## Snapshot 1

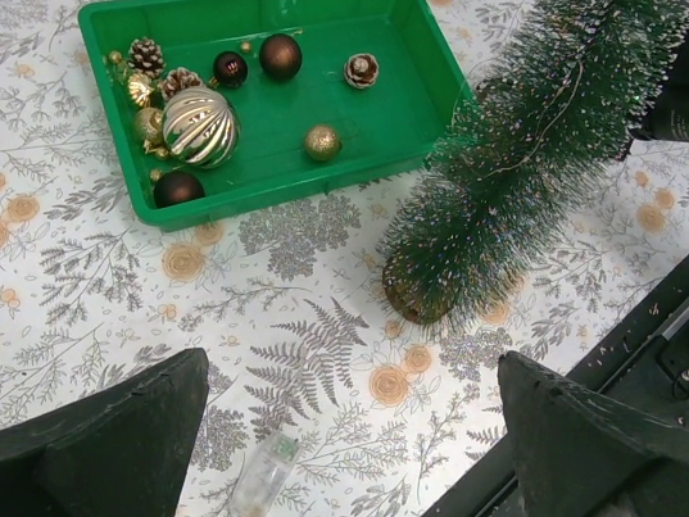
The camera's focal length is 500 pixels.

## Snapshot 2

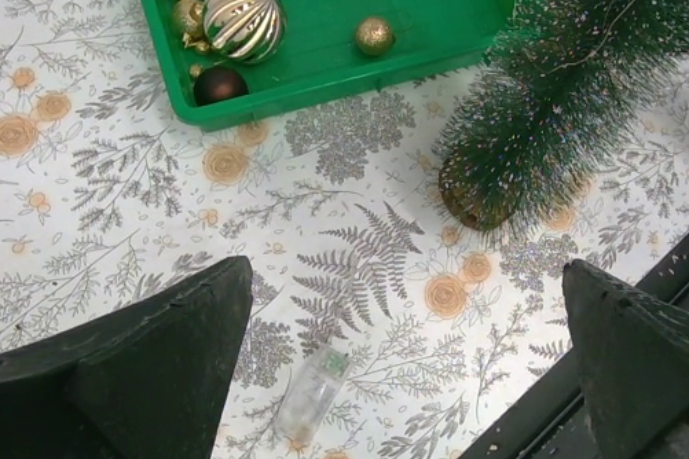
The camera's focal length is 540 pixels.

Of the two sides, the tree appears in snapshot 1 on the right.
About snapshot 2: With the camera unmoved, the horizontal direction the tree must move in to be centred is left.
